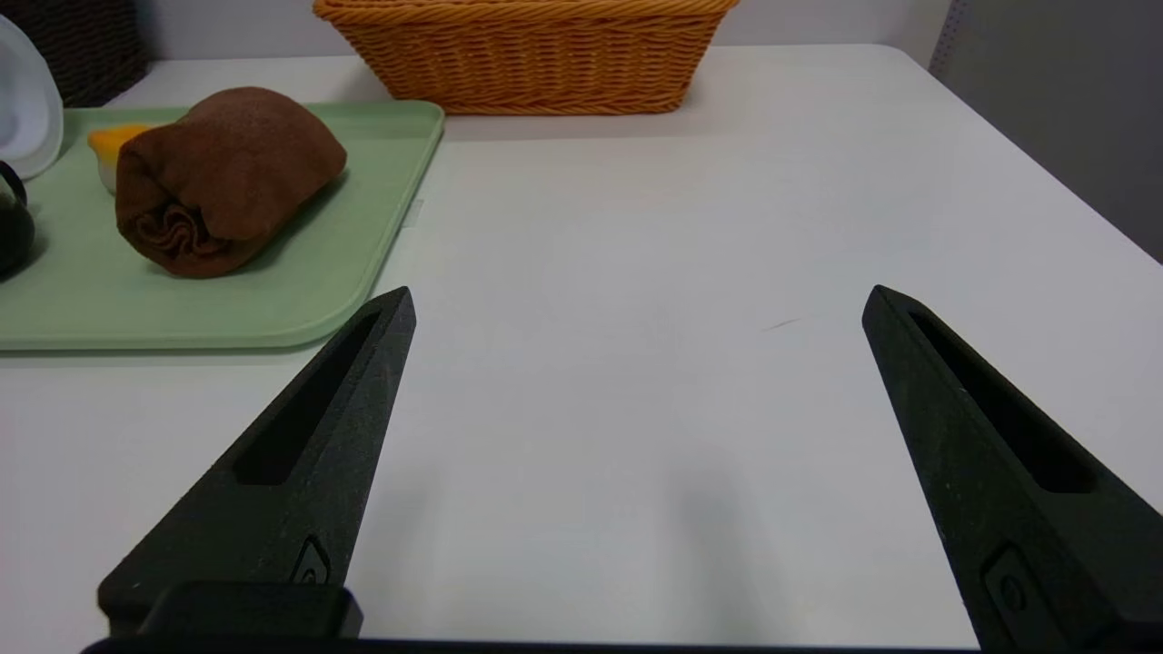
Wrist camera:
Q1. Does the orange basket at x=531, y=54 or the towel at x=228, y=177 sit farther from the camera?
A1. The orange basket.

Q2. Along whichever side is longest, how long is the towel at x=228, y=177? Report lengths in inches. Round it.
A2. 4 inches.

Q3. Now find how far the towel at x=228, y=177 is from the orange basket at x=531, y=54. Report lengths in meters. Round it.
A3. 0.22 meters.

